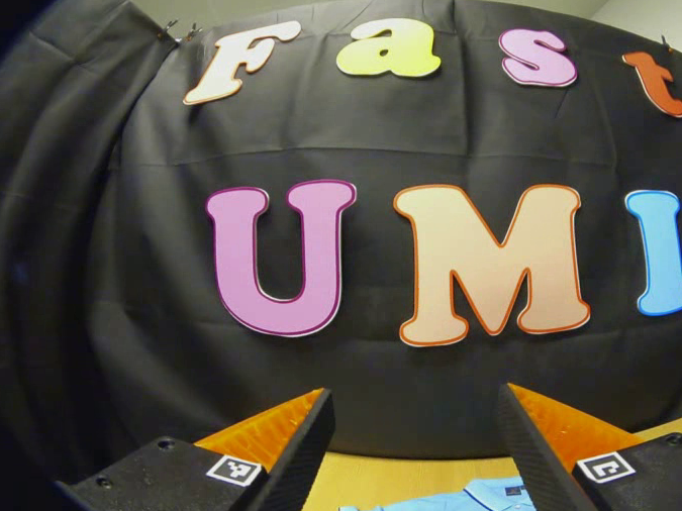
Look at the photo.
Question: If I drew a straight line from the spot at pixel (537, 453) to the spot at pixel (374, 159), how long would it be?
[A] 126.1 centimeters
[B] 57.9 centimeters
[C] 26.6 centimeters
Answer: B

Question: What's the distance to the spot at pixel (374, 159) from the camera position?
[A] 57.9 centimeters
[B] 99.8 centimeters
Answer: A

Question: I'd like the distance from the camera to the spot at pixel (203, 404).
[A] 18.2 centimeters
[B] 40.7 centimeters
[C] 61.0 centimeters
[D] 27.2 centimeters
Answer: C

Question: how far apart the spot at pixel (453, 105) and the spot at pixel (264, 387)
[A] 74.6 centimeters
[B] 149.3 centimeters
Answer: A

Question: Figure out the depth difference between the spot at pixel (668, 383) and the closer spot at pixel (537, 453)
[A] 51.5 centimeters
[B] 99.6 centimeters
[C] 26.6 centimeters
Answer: C

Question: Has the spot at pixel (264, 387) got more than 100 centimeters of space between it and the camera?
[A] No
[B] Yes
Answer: A

